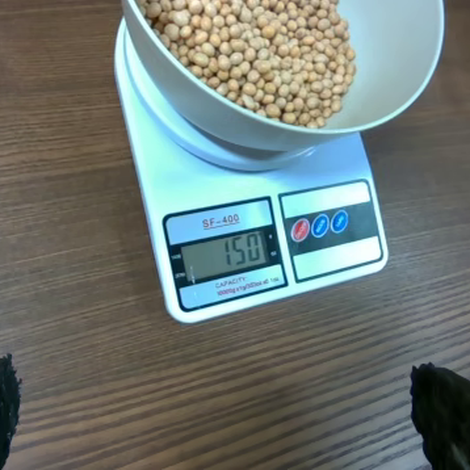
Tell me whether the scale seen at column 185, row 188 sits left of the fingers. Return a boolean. True
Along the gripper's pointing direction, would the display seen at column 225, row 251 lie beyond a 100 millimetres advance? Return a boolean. True
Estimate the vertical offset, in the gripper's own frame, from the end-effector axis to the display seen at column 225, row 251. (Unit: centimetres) 4.6 down
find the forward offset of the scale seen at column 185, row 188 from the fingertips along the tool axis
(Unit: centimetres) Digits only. 15.9
